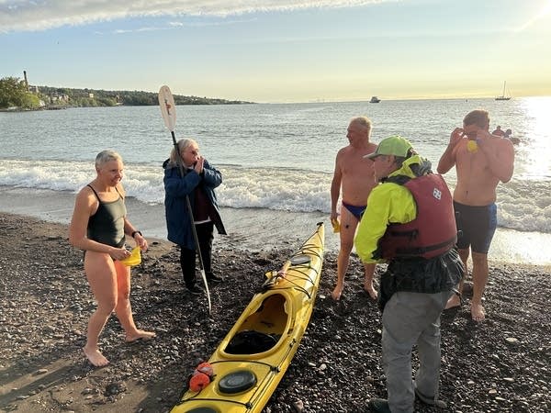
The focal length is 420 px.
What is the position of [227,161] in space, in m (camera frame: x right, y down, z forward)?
(-2.27, -2.14, 19.91)

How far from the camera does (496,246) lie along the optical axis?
294 inches

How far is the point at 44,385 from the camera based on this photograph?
3734 millimetres

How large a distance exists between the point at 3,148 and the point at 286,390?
30.6 meters

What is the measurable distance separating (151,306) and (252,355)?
7.18ft

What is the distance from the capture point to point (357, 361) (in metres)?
4.02

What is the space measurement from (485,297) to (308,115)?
5274cm

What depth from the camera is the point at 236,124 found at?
44750 millimetres

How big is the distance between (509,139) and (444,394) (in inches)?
99.9

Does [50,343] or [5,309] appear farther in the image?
[5,309]

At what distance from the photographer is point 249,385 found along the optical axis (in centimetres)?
316

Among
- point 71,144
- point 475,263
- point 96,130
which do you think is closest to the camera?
point 475,263

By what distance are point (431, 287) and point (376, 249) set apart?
1.45 feet

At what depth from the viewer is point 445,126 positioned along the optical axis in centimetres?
3450

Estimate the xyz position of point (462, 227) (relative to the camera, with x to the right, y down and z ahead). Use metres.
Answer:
(1.99, 0.22, 4.51)

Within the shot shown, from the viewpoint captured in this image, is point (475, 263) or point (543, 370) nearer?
point (543, 370)

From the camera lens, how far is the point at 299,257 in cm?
565

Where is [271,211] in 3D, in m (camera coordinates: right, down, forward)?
(-0.10, 0.12, 10.24)

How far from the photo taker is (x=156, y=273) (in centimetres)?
633

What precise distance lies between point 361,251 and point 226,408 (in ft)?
4.74

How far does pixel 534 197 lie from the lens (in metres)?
9.86

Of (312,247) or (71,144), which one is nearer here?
(312,247)

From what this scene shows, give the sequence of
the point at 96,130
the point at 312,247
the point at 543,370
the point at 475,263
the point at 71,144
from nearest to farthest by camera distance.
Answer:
the point at 543,370, the point at 475,263, the point at 312,247, the point at 71,144, the point at 96,130
